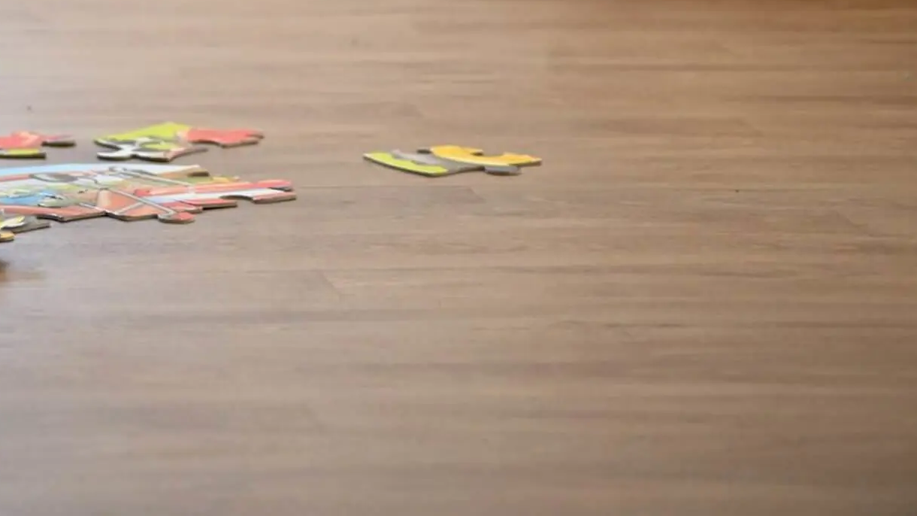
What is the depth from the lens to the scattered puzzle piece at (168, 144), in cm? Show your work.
Edge pixels: (93, 142), (259, 142)
True size parallel to the image plane ≈ 15.4 cm
Size in pixels = 259 - 93 = 166 px
Focal length ≈ 5790 px
Depth = focal length * true size / size in pixels = 5790 * 15.4 / 166 = 537.1 cm
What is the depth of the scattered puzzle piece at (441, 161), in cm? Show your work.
Edge pixels: (373, 163), (539, 158)
True size parallel to the image plane ≈ 15.2 cm
Size in pixels = sqrt((539 - 373)^2 + (163 - 158)^2) = 166 px
Depth = focal length * true size / size in pixels = 5790 * 15.2 / 166 = 530.2 cm
